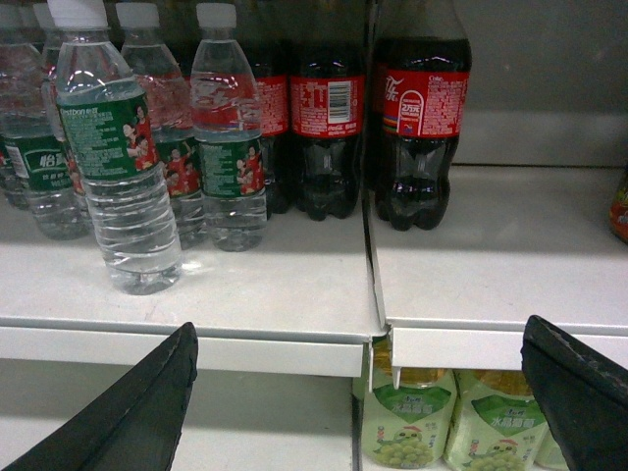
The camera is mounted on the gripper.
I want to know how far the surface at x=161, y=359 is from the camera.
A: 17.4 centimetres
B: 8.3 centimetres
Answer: B
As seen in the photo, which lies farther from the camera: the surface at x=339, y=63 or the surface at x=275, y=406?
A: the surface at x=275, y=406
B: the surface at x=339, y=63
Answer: A
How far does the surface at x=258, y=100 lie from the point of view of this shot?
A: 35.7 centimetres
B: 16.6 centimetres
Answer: A
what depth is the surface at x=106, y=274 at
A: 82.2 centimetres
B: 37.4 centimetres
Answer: B
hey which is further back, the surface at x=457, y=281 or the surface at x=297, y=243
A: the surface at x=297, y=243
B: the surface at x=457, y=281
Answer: A
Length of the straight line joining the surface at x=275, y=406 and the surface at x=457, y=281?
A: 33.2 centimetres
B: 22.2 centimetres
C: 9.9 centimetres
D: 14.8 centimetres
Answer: A
